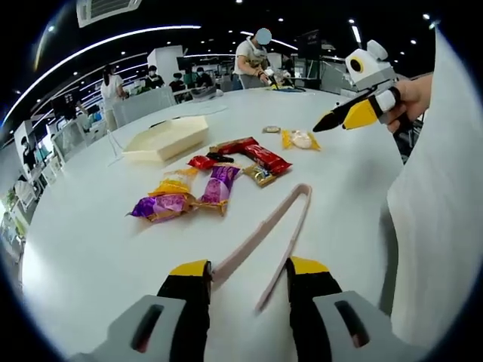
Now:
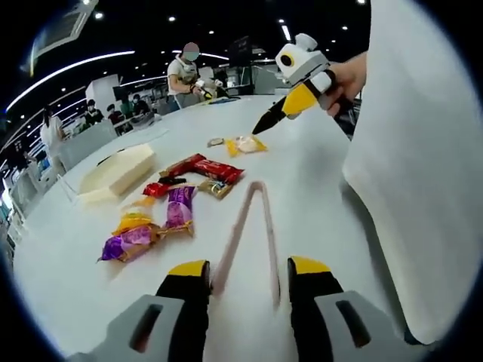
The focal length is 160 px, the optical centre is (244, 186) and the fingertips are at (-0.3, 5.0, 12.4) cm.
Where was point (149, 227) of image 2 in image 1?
[184, 196]
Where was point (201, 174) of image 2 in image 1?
[250, 158]
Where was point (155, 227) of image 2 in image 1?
[190, 197]
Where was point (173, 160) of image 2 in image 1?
[226, 138]
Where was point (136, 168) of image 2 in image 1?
[188, 138]
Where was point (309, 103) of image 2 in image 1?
[370, 121]
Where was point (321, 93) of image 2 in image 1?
[383, 112]
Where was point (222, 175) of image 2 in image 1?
[269, 164]
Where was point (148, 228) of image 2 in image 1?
[183, 197]
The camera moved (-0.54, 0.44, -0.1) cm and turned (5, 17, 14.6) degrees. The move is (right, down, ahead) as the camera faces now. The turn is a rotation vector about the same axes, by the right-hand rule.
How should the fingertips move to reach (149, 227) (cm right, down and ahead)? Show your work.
In image 1: (184, 196)
Lens distortion: too large to triangulate
Depth ~ 14.3 cm
Right of the camera ~ -10.1 cm
Down from the camera ~ 4.4 cm
Offset = (right, down, depth) - fingertips = (-10.1, 4.4, 14.3) - (-0.3, 5.0, 12.4) = (-9.8, -0.6, 1.9) cm
Between the fingers? no
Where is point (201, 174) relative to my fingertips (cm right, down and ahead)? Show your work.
In image 1: (250, 158)
Lens distortion: small
With the camera's turn undone = (250, 158) rotated by (-5, -17, -14.6) degrees = (196, 177)
Disparity in x = 196 - 201 = -5 px, too small to triangulate
Depth ~ 24.7 cm
Right of the camera ~ -6.8 cm
Down from the camera ~ -1.8 cm
Offset = (right, down, depth) - fingertips = (-6.8, -1.8, 24.7) - (-0.3, 5.0, 12.4) = (-6.5, -6.8, 12.3) cm
Between the fingers? no
